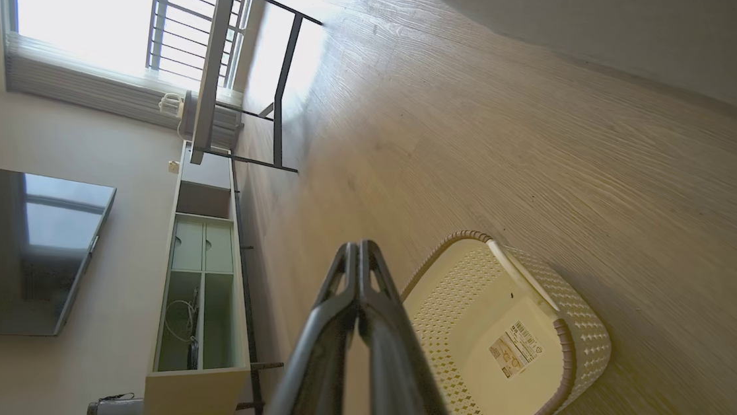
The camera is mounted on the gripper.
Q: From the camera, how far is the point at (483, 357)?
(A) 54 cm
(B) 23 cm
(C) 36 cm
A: (A)
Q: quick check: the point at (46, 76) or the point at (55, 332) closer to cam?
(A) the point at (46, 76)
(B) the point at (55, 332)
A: (B)
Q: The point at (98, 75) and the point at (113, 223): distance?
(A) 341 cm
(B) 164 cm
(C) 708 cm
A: (B)
